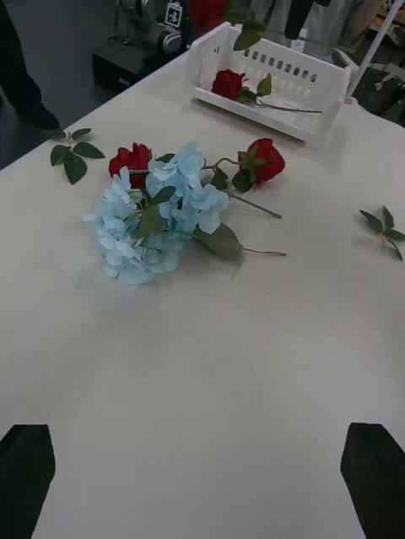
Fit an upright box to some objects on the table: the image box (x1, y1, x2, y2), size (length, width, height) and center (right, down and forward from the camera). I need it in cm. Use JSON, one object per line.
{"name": "green leaf sprig", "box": [194, 223, 286, 261], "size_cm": [14.0, 5.3, 2.2], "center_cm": [5.5, -3.2, 52.9]}

